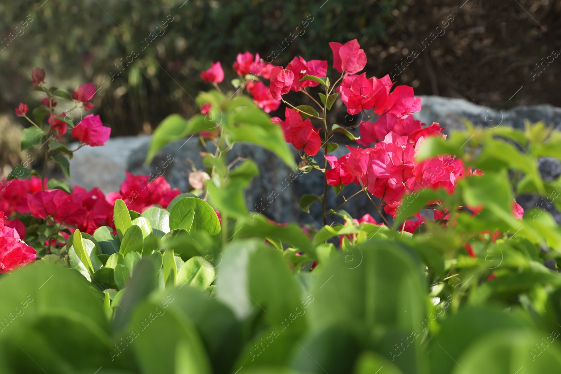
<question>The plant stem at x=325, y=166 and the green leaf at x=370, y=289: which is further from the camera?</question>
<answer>The plant stem.</answer>
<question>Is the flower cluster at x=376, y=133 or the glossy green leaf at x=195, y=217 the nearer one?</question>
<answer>The glossy green leaf.</answer>
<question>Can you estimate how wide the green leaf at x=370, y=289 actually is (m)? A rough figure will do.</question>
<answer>0.07 m.</answer>
